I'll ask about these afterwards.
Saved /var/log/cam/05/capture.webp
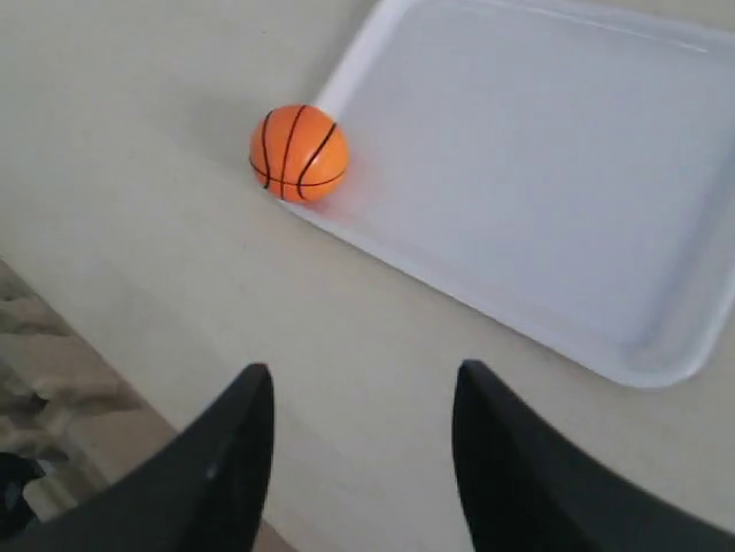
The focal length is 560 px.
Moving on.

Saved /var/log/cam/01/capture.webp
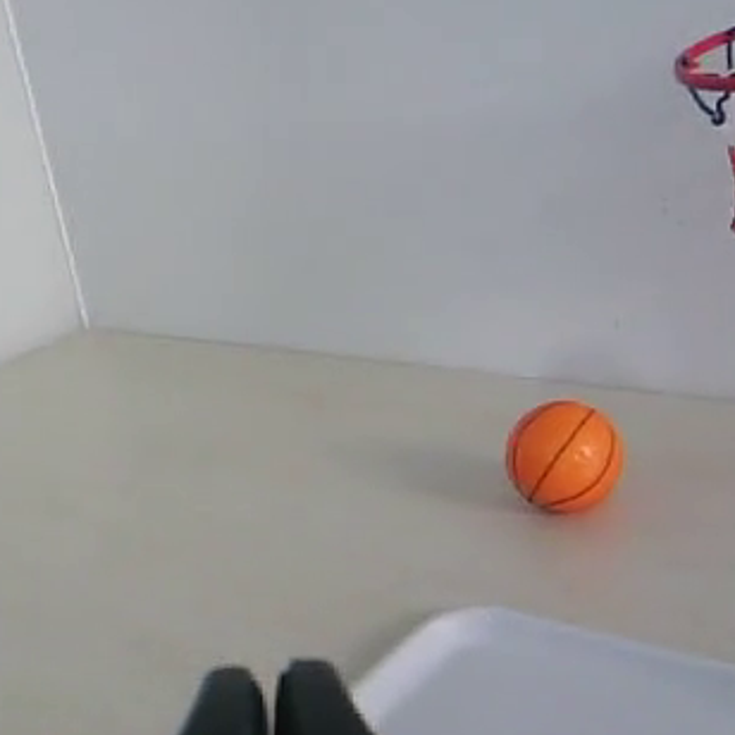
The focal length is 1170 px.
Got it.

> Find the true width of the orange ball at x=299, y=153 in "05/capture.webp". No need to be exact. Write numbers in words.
fifty-seven millimetres
